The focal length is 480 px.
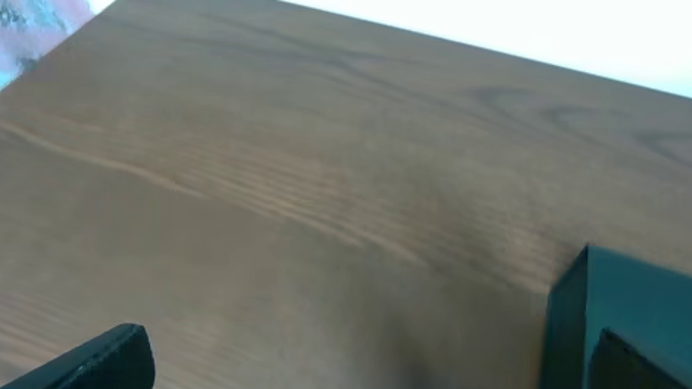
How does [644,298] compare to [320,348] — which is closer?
[644,298]

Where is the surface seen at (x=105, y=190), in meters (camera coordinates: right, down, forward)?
(-0.232, -0.004, 0.472)

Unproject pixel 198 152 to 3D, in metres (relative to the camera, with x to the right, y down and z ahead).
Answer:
(-0.154, -0.044, 0.506)

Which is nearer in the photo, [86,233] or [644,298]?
[644,298]

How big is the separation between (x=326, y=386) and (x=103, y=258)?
22.4 centimetres

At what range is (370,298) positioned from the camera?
40.9 centimetres

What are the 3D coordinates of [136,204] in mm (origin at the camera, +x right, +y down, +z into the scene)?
(-199, 9, 464)

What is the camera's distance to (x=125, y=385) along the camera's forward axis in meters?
0.089

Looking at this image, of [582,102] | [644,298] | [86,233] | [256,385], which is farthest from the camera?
[582,102]

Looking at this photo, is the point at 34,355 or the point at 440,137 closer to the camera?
the point at 34,355

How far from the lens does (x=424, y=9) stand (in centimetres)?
64.1

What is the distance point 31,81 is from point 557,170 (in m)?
0.606

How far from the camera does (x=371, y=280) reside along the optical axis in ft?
1.376

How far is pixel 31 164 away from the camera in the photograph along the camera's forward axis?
0.490 m

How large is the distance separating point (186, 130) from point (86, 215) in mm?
133

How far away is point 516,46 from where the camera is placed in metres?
0.632

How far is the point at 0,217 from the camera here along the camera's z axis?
452mm

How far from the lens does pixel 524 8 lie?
1.949 ft

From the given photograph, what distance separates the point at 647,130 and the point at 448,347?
372 millimetres

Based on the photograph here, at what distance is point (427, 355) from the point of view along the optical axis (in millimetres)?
380

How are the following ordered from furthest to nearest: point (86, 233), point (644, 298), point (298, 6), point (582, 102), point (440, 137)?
1. point (298, 6)
2. point (582, 102)
3. point (440, 137)
4. point (86, 233)
5. point (644, 298)

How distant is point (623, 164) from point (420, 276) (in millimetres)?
276

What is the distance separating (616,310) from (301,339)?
0.232 metres
